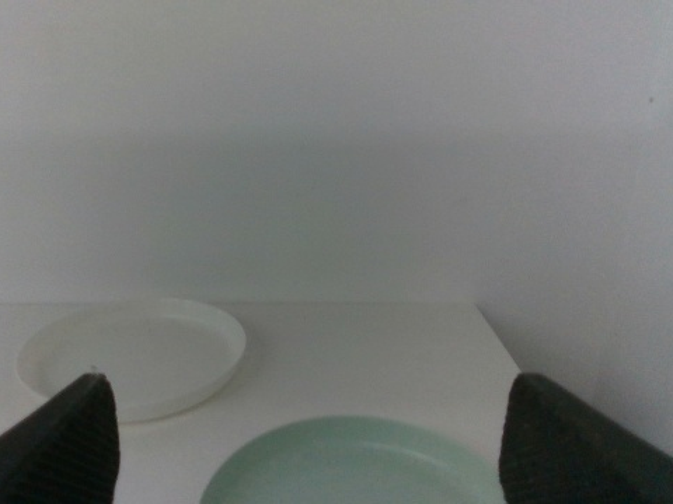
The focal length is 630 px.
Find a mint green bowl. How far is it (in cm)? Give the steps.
Pixel: (348, 462)
Edges: (227, 459), (484, 459)
Size in pixels = 484 - 227 = 257 px
Real size ≈ 16.8 cm
Depth = focal length × real size / size in pixels = 630 × 16.8 / 257 = 41.2 cm
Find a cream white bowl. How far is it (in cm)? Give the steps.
Pixel: (129, 356)
Edges: (19, 377), (245, 345)
Size in pixels = √((245 - 19)² + (377 - 345)²) = 228 px
Real size ≈ 18.2 cm
Depth = focal length × real size / size in pixels = 630 × 18.2 / 228 = 50.3 cm
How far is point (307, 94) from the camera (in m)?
0.599
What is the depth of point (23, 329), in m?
0.580
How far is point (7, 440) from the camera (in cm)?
9.0
